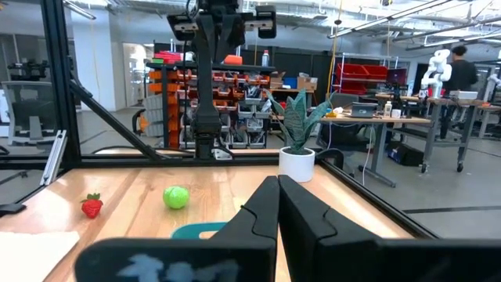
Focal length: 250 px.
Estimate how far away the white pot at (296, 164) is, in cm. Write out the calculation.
Actual span ≈ 8.9 cm
Opposite edges: (279, 163), (313, 166)
Span in pixels = √((313 - 279)² + (166 - 163)²) = 34 px
Distance from the camera = focal length · actual span / span in pixels = 250 · 8.9 / 34 = 65.4 cm
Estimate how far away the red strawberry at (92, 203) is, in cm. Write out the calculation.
Actual span ≈ 4.3 cm
Opposite edges: (92, 194), (92, 218)
Span in pixels = 218 - 194 = 24 px
Distance from the camera = focal length · actual span / span in pixels = 250 · 4.3 / 24 = 44.8 cm
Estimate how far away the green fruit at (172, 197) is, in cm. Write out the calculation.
Actual span ≈ 5.0 cm
Opposite edges: (163, 197), (189, 197)
Span in pixels = 189 - 163 = 26 px
Distance from the camera = focal length · actual span / span in pixels = 250 · 5.0 / 26 = 48.1 cm
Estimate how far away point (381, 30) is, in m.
5.035
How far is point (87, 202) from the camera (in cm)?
46.1
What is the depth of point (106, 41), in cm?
485.6
